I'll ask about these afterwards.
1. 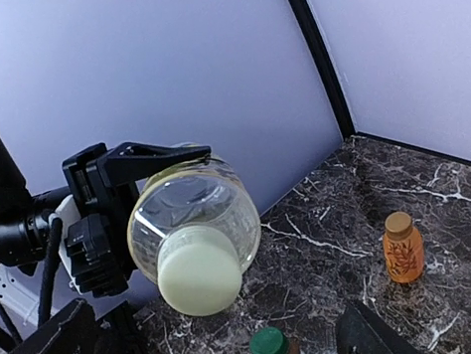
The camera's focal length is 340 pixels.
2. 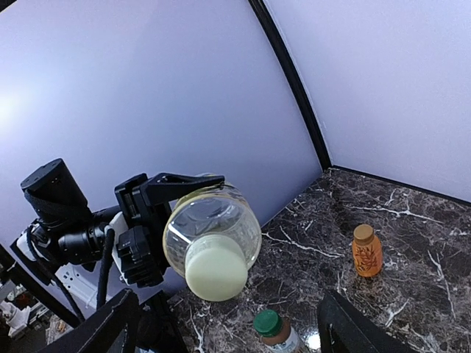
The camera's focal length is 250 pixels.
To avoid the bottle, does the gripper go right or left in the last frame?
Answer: Left.
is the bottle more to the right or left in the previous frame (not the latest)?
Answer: Right.
